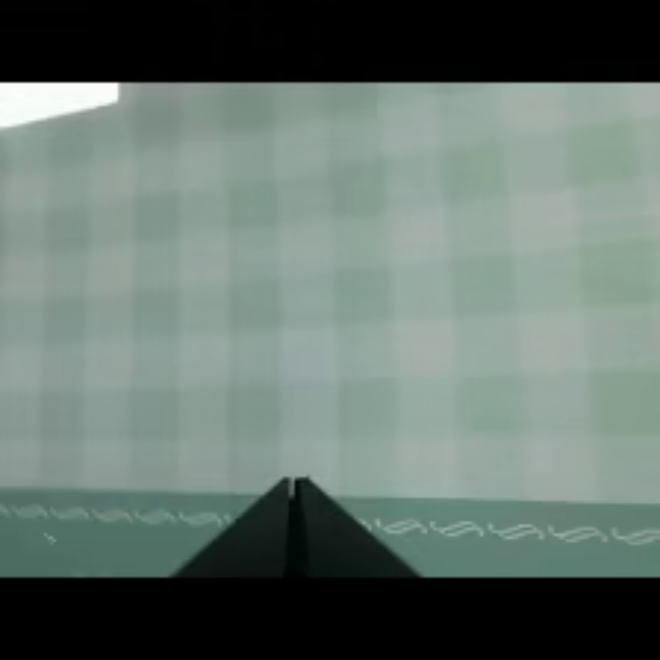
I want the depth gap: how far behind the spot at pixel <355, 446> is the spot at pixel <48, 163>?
123 mm more distance.
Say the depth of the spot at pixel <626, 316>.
The camera is 415 mm from the spot at pixel <626, 316>.
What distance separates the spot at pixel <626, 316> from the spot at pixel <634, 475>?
roughly 96 mm
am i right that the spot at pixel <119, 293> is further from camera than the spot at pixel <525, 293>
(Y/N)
Y
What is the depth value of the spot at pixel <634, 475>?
It's roughly 402 mm from the lens.
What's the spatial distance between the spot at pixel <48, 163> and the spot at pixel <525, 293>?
Estimated: 406 mm.
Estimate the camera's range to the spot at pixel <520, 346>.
About 435 mm.
